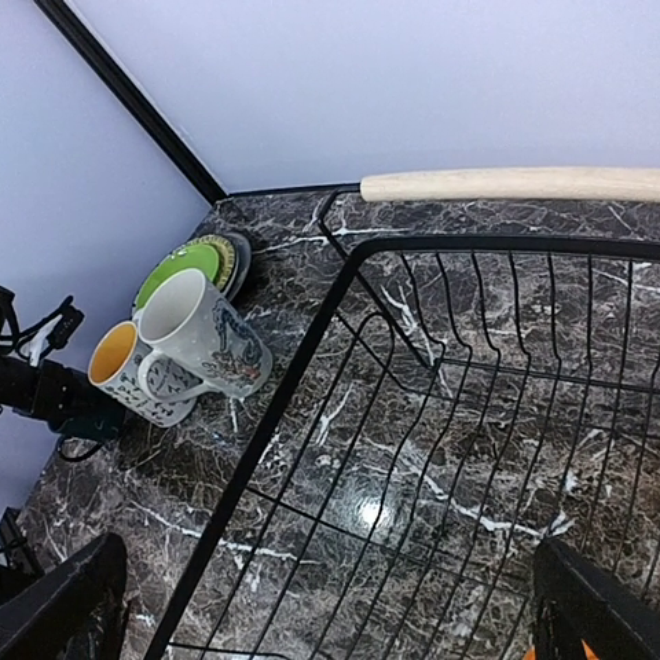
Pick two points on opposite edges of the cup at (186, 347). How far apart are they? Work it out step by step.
Actual span ~ 14.1 cm
Endpoints: (147, 302), (231, 397)
Apparent span = sqrt((231 - 147)**2 + (397 - 302)**2) = 127 px
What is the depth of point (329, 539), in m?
0.383
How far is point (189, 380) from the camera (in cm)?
48.8
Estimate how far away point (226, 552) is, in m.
0.423
